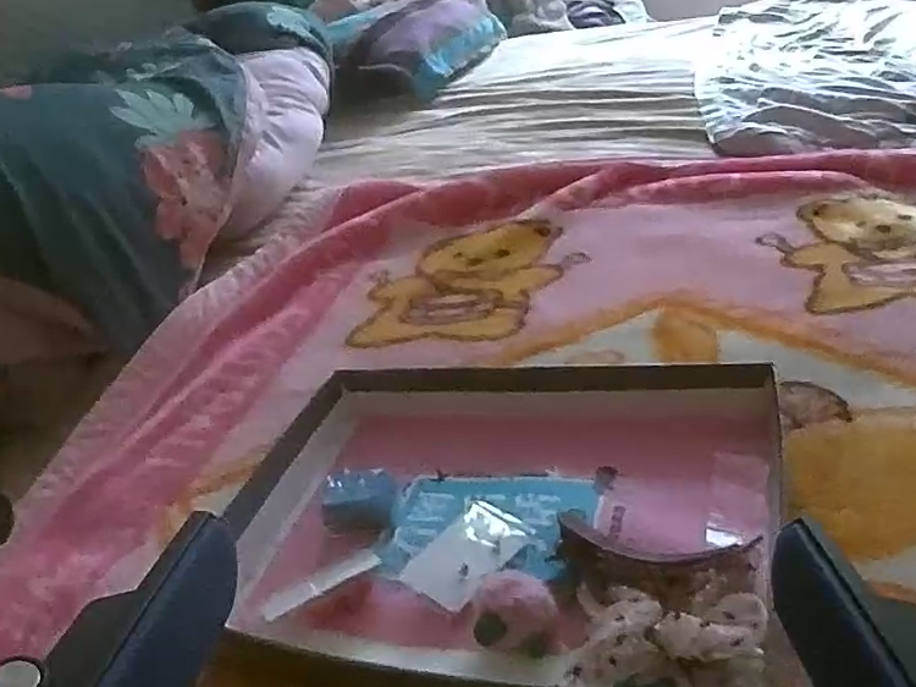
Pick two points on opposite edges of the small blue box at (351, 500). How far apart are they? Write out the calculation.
Real size ≈ 4.4 cm
Opposite edges: (321, 500), (396, 500)
Size in the image = 396 − 321 = 75 px
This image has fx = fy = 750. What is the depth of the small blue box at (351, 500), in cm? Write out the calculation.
Distance = focal length × real size / size in the image = 750 × 4.4 / 75 = 44.0 cm
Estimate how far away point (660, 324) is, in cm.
55.8
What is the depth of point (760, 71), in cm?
108.6
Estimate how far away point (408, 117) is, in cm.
128.7
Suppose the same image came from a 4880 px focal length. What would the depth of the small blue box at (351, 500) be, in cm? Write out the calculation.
Distance = focal length × real size / size in the image = 4880 × 4.4 / 75 = 286.3 cm
